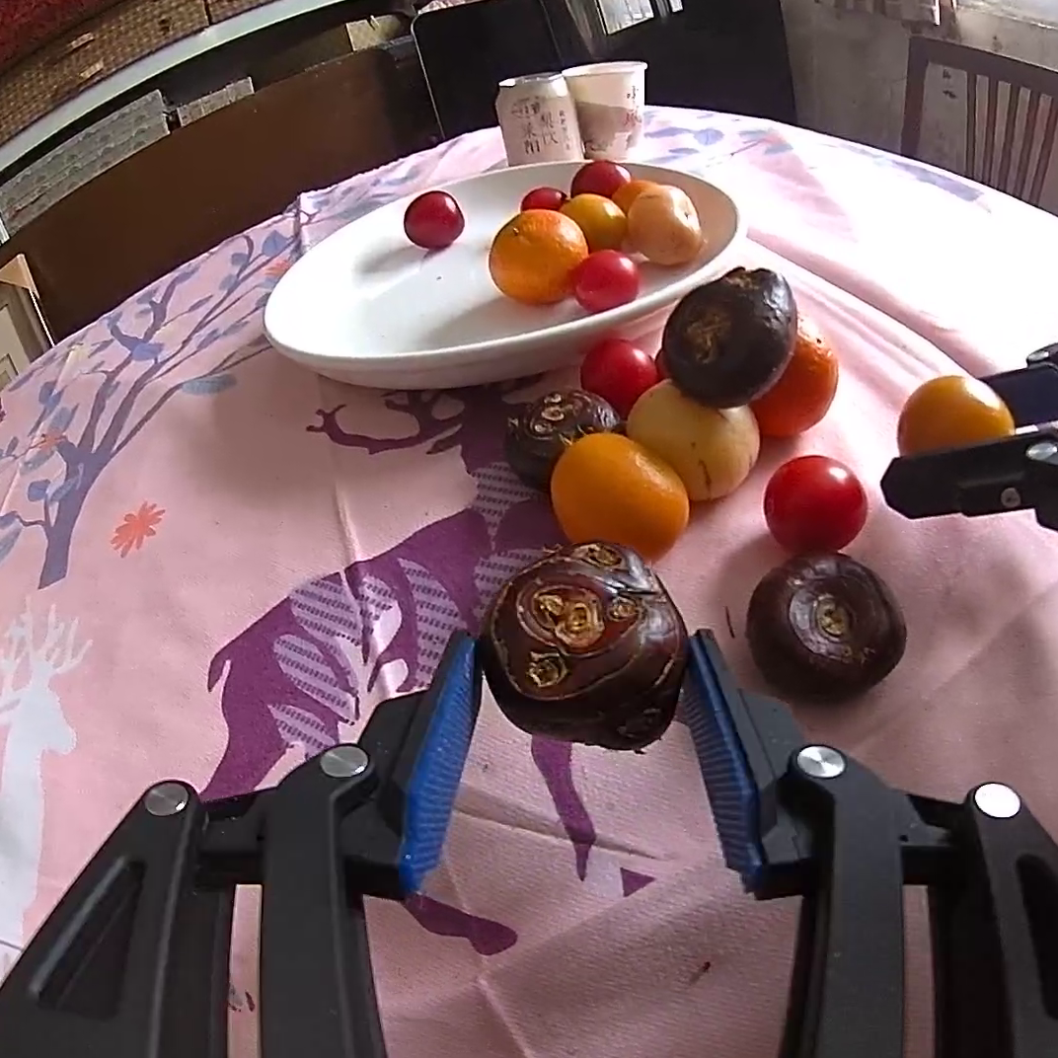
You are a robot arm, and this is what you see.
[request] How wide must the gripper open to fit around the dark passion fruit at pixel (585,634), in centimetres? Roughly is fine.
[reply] about 4 centimetres
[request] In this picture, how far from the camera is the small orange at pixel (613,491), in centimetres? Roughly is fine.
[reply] about 16 centimetres
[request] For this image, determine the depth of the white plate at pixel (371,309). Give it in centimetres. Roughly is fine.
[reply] about 32 centimetres
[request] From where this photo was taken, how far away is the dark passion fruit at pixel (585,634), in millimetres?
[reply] about 112 millimetres
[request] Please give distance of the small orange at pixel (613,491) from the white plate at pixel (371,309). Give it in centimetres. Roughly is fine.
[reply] about 22 centimetres
